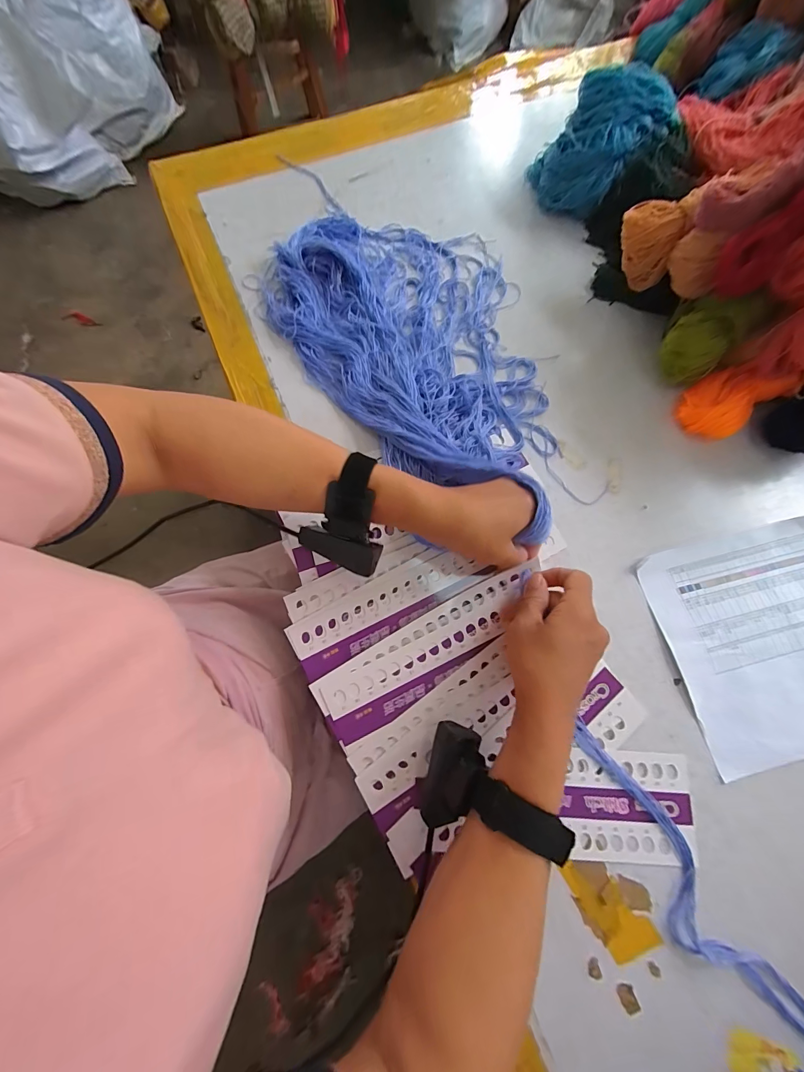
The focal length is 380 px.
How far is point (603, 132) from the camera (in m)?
0.426
